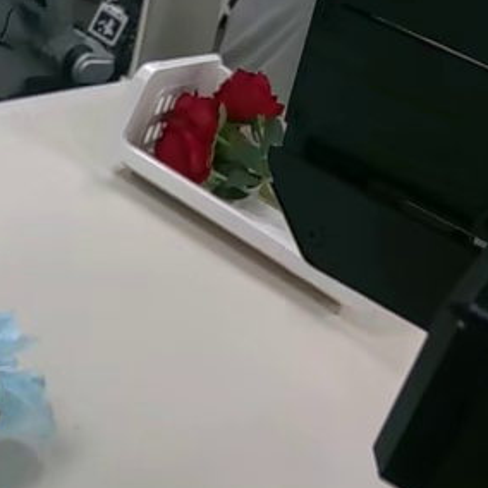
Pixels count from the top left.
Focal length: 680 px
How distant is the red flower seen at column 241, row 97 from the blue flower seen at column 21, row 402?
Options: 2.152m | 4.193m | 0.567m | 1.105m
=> 0.567m
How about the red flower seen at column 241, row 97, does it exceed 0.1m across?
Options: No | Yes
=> No
